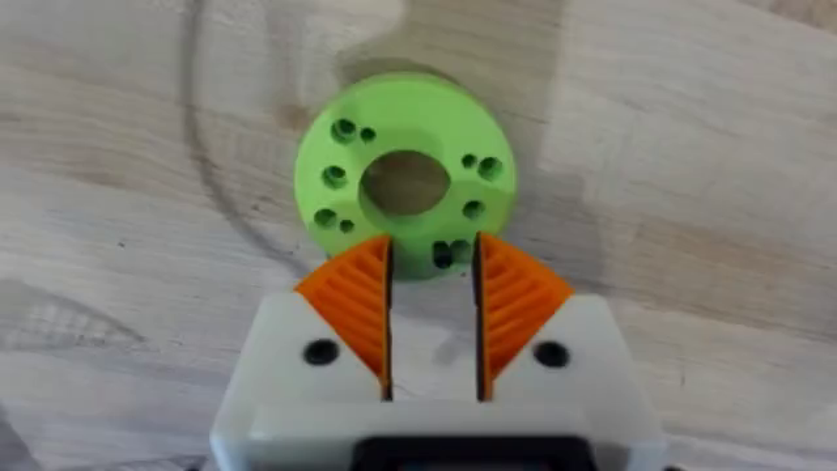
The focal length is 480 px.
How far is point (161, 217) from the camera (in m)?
0.215
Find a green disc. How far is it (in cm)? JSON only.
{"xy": [402, 111], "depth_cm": 17.5}
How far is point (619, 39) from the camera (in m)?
0.185
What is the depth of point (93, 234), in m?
0.218
